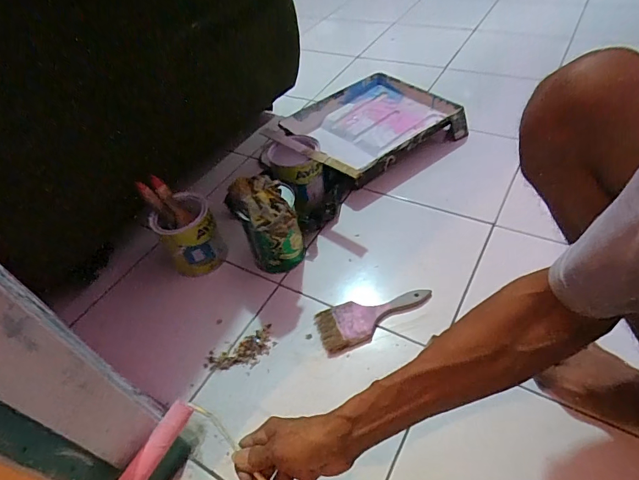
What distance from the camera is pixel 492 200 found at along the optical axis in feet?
3.47

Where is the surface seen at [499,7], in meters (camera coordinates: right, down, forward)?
(0.658, -0.851, 1.478)

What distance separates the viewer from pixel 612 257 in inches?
11.24

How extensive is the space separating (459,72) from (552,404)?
3.399 feet

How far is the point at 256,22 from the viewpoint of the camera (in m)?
0.81

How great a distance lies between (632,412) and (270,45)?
927 millimetres

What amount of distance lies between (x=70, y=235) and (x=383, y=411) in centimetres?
65.0

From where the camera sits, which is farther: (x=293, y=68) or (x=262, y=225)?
(x=293, y=68)

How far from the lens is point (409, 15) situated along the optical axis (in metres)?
1.43

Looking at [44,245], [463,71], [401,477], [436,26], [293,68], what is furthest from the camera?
[436,26]

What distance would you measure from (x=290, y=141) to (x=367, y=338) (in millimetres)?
427

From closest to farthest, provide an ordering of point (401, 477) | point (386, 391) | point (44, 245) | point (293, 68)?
point (386, 391), point (401, 477), point (44, 245), point (293, 68)

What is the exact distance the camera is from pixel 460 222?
0.78m

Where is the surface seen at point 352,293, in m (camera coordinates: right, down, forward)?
(0.058, 0.093, 0.703)

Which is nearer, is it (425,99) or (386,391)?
(386,391)

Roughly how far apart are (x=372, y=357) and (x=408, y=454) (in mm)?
137

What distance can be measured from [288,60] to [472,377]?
3.015 ft

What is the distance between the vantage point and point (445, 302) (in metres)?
0.67

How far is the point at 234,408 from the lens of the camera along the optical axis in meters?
0.59

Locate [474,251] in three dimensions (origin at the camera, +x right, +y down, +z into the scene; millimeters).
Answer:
(283, 21, 736)

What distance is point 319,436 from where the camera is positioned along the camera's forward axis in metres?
0.40

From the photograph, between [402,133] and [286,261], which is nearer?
[286,261]

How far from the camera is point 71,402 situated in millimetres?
368
